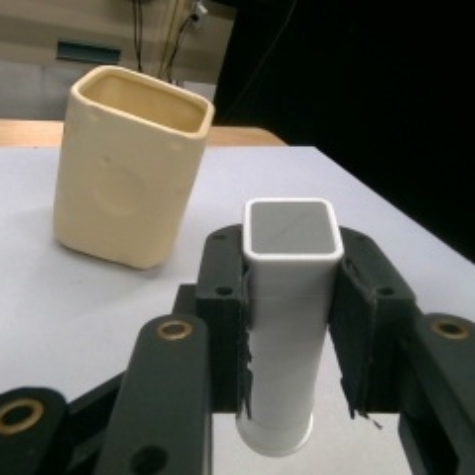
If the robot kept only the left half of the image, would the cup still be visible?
yes
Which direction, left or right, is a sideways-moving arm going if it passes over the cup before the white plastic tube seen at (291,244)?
right
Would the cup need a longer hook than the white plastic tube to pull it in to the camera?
yes
